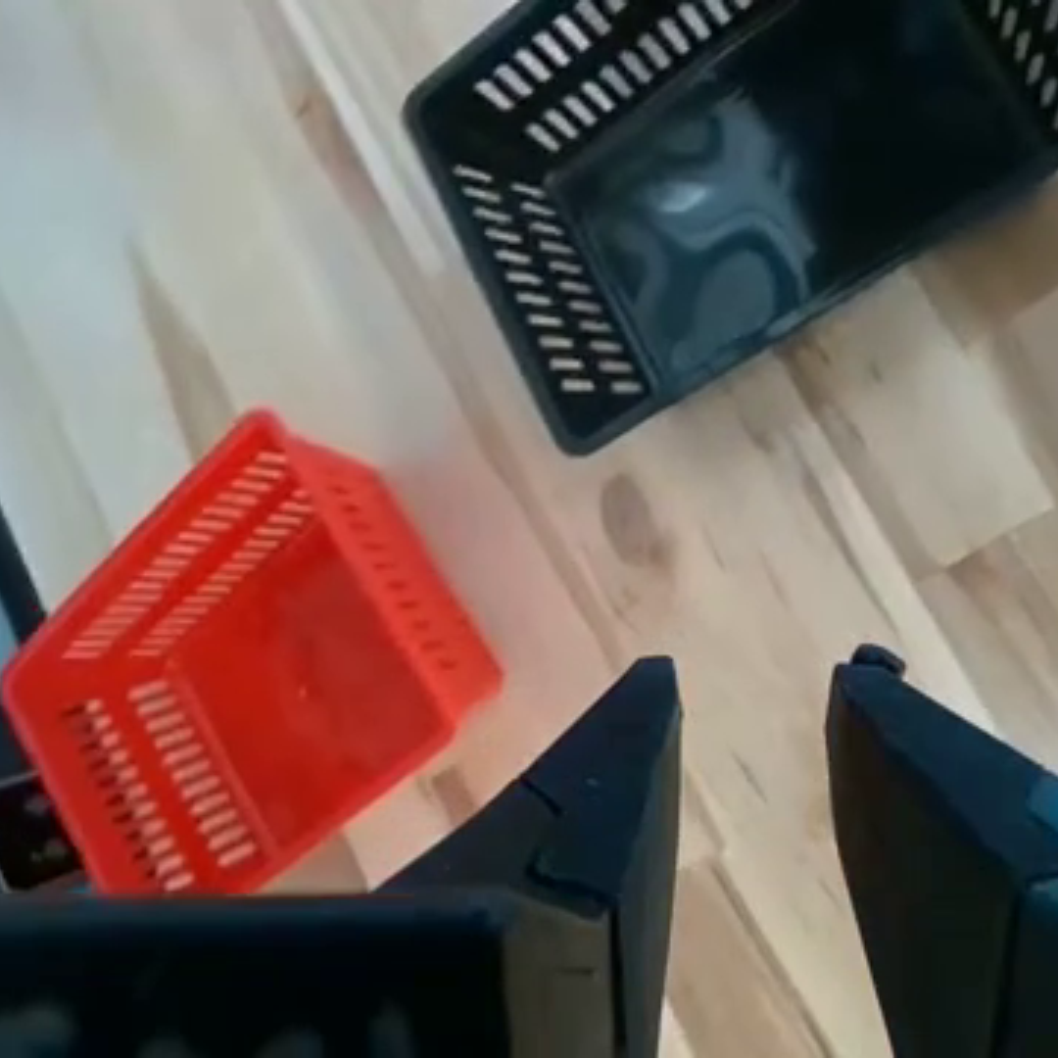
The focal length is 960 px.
Query: Is the red basket at (x=260, y=665) narrow enough to fit between gripper fingers opened all the way to 2.9 inches? Yes or no?
Result: No
Query: The black basket at (x=703, y=157) is fixed in place; which horizontal direction should the red basket at (x=260, y=665) be shifted to reach it?
Result: Right
Query: Going by the picture alone, is the black basket at (x=703, y=157) up or down from the red basket at (x=260, y=665)? One word.
Result: Up
